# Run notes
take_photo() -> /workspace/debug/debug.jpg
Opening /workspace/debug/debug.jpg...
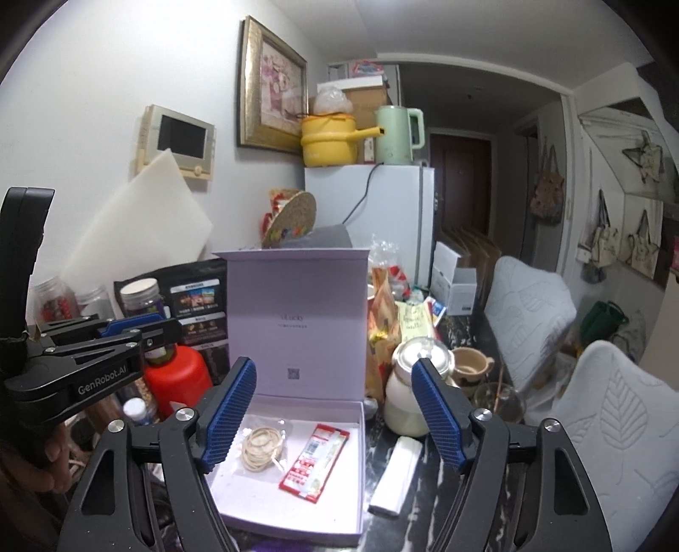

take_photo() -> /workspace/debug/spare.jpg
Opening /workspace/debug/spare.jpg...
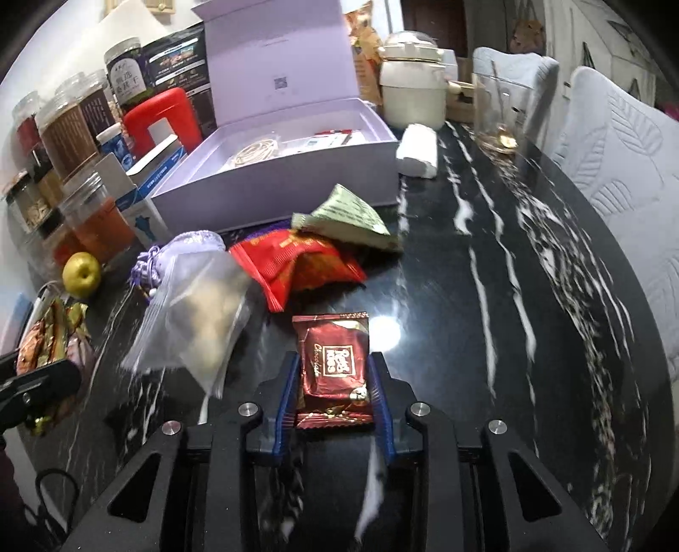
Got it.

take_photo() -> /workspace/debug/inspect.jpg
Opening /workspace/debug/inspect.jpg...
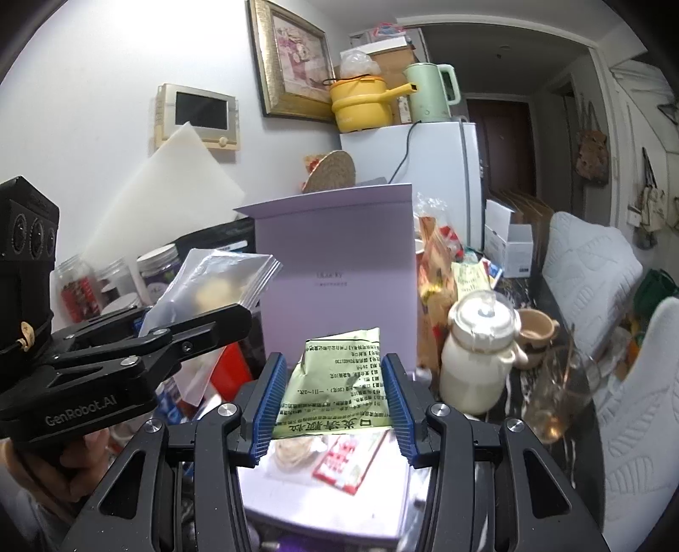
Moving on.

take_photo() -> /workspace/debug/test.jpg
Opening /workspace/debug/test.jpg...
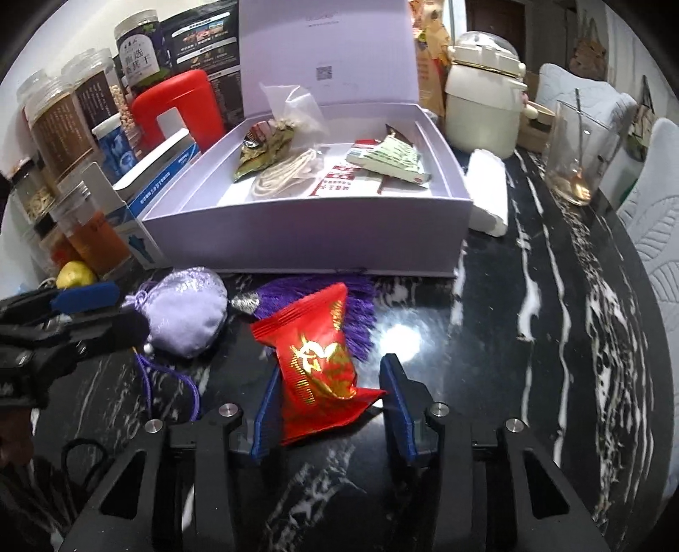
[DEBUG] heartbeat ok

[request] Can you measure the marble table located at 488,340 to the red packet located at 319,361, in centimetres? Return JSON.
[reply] {"estimate_cm": 10}
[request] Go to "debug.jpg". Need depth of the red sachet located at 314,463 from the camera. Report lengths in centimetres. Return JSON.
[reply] {"estimate_cm": 32}
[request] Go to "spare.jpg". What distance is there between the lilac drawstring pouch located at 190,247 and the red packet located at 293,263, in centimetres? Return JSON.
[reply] {"estimate_cm": 9}
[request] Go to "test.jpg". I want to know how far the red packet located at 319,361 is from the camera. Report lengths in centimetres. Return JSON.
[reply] {"estimate_cm": 10}
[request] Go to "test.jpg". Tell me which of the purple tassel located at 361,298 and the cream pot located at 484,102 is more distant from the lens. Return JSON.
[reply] {"estimate": "cream pot"}
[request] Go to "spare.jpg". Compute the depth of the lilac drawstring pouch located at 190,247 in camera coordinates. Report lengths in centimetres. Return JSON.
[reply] {"estimate_cm": 17}
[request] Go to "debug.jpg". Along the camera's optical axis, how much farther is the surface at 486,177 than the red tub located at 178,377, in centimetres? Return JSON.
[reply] {"estimate_cm": 270}
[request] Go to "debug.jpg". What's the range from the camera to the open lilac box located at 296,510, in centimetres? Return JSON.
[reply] {"estimate_cm": 25}
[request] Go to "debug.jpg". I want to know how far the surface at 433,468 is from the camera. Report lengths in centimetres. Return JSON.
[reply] {"estimate_cm": 31}
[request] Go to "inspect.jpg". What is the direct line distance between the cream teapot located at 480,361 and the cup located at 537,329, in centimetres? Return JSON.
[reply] {"estimate_cm": 20}
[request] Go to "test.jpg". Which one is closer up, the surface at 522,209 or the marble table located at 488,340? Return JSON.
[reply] {"estimate": "marble table located at 488,340"}
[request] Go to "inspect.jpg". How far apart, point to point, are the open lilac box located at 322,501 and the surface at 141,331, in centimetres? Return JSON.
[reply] {"estimate_cm": 26}
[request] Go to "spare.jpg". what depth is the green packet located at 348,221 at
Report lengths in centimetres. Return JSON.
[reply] {"estimate_cm": 16}
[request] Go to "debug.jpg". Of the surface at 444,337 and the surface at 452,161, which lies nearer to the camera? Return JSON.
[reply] {"estimate": "surface at 444,337"}
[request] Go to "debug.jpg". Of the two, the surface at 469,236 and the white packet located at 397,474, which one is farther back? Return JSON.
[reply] {"estimate": "surface at 469,236"}
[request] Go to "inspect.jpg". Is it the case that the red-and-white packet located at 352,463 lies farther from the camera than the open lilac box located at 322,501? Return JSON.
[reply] {"estimate": true}
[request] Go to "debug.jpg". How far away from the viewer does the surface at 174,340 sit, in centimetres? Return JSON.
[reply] {"estimate_cm": 17}
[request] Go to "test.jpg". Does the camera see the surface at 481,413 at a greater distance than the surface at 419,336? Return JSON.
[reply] {"estimate": false}
